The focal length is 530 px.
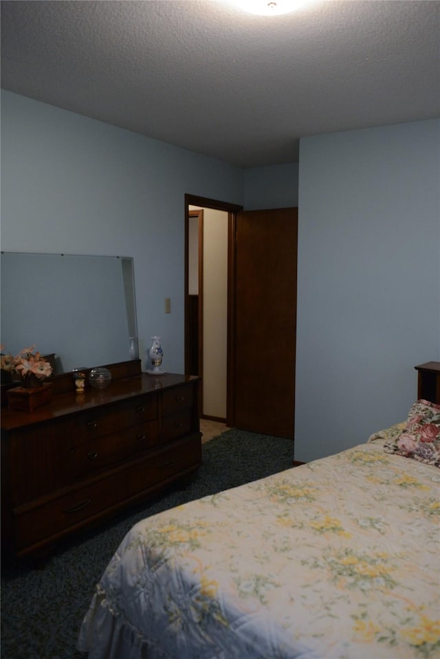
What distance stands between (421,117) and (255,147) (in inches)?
49.9

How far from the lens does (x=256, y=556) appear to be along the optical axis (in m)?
1.59

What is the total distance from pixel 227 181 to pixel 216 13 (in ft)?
8.97

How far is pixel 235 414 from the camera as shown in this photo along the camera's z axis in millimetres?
5078

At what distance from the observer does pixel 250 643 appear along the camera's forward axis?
1.35 metres

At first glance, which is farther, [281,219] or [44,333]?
[281,219]

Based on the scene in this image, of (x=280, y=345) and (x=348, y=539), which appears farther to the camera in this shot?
(x=280, y=345)

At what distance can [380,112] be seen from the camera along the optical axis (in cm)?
325

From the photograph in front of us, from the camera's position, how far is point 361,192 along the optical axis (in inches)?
145

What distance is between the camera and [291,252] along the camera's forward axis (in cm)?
462

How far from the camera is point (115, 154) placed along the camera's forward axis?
11.9 feet

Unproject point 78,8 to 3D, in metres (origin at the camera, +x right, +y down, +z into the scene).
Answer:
(-0.54, -1.21, 2.00)

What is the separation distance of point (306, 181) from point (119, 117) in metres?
1.40

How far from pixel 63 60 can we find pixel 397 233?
7.54ft

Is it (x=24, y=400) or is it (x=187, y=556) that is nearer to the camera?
(x=187, y=556)

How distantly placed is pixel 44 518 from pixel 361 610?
5.84 feet

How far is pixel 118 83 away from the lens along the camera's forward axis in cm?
277

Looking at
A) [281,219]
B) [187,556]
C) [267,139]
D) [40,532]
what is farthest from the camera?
[281,219]

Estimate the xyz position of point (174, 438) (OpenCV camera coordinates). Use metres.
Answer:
(-0.30, 0.73, 3.55)

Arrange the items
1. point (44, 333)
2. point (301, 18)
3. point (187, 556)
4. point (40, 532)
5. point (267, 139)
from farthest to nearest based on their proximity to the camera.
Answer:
point (267, 139)
point (44, 333)
point (40, 532)
point (301, 18)
point (187, 556)

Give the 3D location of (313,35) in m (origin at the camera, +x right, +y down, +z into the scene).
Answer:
(0.39, -1.24, 2.23)

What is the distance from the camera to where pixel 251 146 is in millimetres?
4098

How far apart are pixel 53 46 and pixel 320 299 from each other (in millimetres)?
2383
